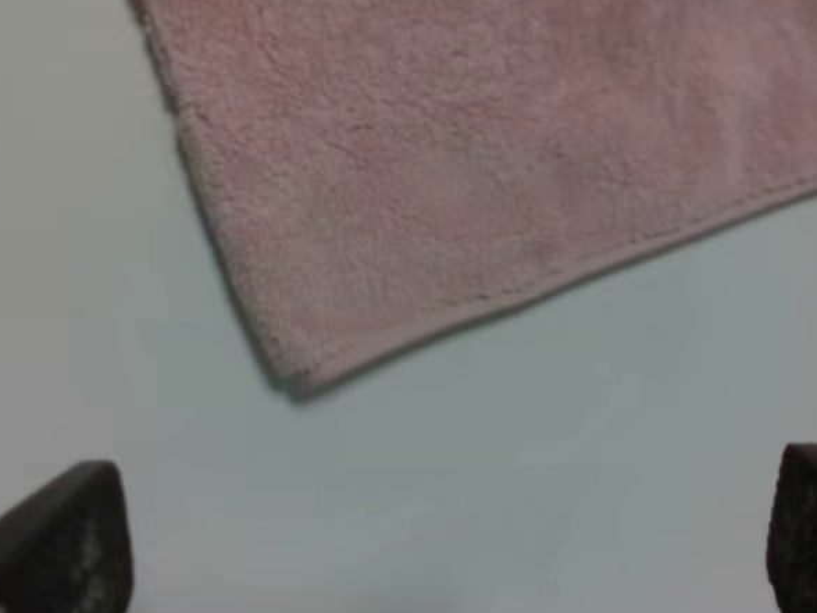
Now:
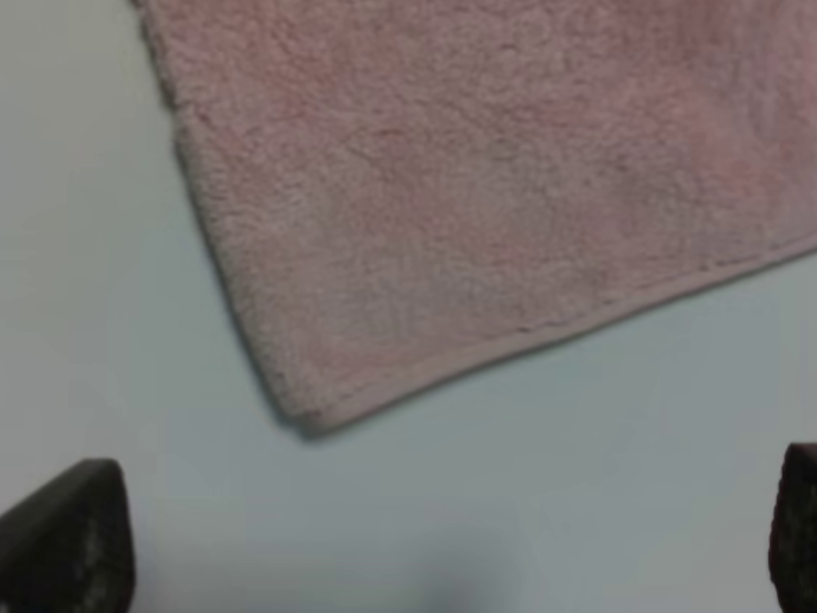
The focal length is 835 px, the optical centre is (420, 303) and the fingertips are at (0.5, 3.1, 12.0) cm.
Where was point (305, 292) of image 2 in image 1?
[293, 266]
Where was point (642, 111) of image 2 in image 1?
[574, 106]
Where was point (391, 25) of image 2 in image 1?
[359, 36]
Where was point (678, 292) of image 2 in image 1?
[613, 262]
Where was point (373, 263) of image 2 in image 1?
[351, 239]
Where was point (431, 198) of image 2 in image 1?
[398, 182]
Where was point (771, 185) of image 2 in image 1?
[686, 167]
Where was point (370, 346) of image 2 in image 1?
[350, 313]
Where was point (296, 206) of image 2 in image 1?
[284, 191]
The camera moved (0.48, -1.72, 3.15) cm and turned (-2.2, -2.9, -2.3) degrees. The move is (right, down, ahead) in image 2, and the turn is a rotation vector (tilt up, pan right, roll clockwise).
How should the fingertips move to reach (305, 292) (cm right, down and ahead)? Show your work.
In image 1: (293, 266)
Lens distortion: small
Without the rotation = (293, 266) rotated by (2.2, 2.9, 2.3) degrees = (338, 230)
Disparity in y = 230 - 292 = -62 px
Pixels from centre = 230 - 303 = -73 px
Depth = (focal length × move down - pixels from centre × move ahead) / disparity = (835 × (-1.72) - (-73) × 3.15) / (-62) = (-1436.2 - (-229.95)) / (-62) = -1206.25 / (-62) = 19.5 cm
Right of the camera = (x - centre x) × depth / focal length = (305 - 420) × 19.5 / 835 = -2.7 cm
Down from the camera = (y - centre y) × depth / focal length = (292 - 303) × 19.5 / 835 = -0.3 cm
Offset = (right, down, depth) - fingertips = (-2.7, -0.3, 19.5) - (0.5, 3.1, 12.0) = (-3.2, -3.4, 7.5) cm
Between the fingers? no
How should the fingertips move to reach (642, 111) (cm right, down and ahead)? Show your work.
In image 1: (574, 106)
Lens distortion: small
Without the rotation = (574, 106) rotated by (2.2, 2.9, 2.3) degrees = (629, 77)
Disparity in y = 77 - 111 = -34 px
Pixels from centre = 77 - 303 = -226 px
Depth = (focal length × move down - pixels from centre × move ahead) / disparity = (835 × (-1.72) - (-226) × 3.15) / (-34) = (-1436.2 - (-711.9)) / (-34) = -724.3 / (-34) = 21.3 cm
Right of the camera = (x - centre x) × depth / focal length = (642 - 420) × 21.3 / 835 = 5.7 cm
Down from the camera = (y - centre y) × depth / focal length = (111 - 303) × 21.3 / 835 = -4.9 cm
Offset = (right, down, depth) - fingertips = (5.7, -4.9, 21.3) - (0.5, 3.1, 12.0) = (5.2, -8.0, 9.3) cm
Between the fingers? no
